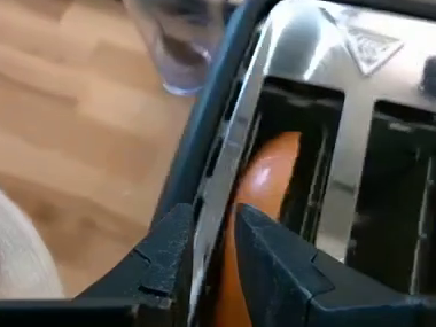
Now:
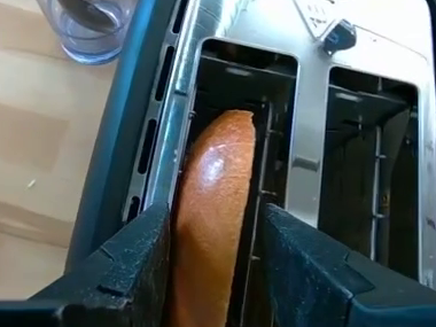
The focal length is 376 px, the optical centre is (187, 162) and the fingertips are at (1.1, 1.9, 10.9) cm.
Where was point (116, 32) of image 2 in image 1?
[206, 68]
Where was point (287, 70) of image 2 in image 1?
[336, 102]
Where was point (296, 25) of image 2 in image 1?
[347, 64]
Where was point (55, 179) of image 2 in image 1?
[145, 191]
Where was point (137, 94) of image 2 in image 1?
[208, 119]
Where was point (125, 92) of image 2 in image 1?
[199, 117]
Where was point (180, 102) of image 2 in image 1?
[241, 126]
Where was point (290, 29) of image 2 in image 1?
[342, 67]
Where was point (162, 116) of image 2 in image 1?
[225, 136]
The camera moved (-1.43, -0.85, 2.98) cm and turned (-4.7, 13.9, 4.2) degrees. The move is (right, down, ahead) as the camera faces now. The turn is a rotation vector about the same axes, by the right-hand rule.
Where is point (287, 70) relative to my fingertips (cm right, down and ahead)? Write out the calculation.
Match in image 1: (336, 102)
Lens distortion: small
Corrected for the turn = (336, 102) rotated by (4.7, -13.9, -4.2) degrees = (234, 67)
Shift in x = 234 - 287 = -53 px
Pixels from centre = 234 - 187 = 47 px
Depth = (focal length × move right - pixels from centre × move ahead) / shift = (376 × (-1.43) - 47 × 2.98) / (-53) = (-537.68 - 140.06) / (-53) = -677.74 / (-53) = 12.8 cm
Right of the camera = (x - centre x) × depth / focal length = (287 - 187) × 12.8 / 376 = 3.4 cm
Down from the camera = (y - centre y) × depth / focal length = (70 - 162) × 12.8 / 376 = -3.1 cm
Offset = (right, down, depth) - fingertips = (3.4, -3.1, 12.8) - (1.1, 1.9, 10.9) = (2.3, -5.0, 1.9) cm
Would the fingertips close on that exact spot? no
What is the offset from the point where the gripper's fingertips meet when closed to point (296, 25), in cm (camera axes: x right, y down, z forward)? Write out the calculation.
Match in image 1: (347, 64)
Lens distortion: small
Corrected for the turn = (347, 64) rotated by (4.7, -13.9, -4.2) degrees = (242, 30)
Shift in x = 242 - 296 = -54 px
Pixels from centre = 242 - 187 = 55 px
Depth = (focal length × move right - pixels from centre × move ahead) / shift = (376 × (-1.43) - 55 × 2.98) / (-54) = (-537.68 - 163.9) / (-54) = -701.58 / (-54) = 13.0 cm
Right of the camera = (x - centre x) × depth / focal length = (296 - 187) × 13.0 / 376 = 3.8 cm
Down from the camera = (y - centre y) × depth / focal length = (25 - 162) × 13.0 / 376 = -4.7 cm
Offset = (right, down, depth) - fingertips = (3.8, -4.7, 13.0) - (1.1, 1.9, 10.9) = (2.7, -6.6, 2.1) cm
Would the fingertips close on that exact spot? no
